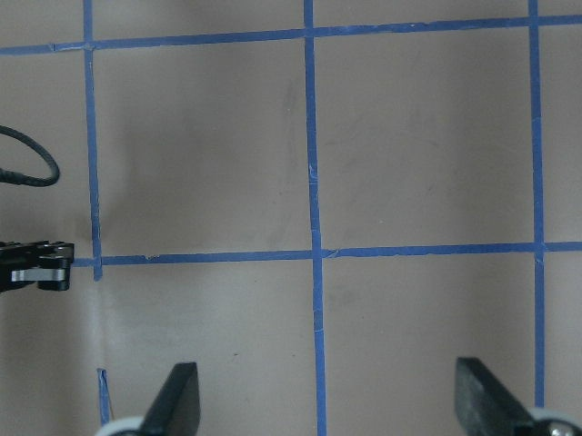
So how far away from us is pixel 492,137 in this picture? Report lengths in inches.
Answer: 17.7 inches
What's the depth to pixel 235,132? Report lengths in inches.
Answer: 18.1 inches
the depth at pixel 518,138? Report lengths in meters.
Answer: 0.447 meters
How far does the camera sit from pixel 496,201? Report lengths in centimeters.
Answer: 45.1 centimeters
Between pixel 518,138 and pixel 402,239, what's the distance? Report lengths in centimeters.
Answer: 16.3 centimeters
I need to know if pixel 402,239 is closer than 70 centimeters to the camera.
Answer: yep
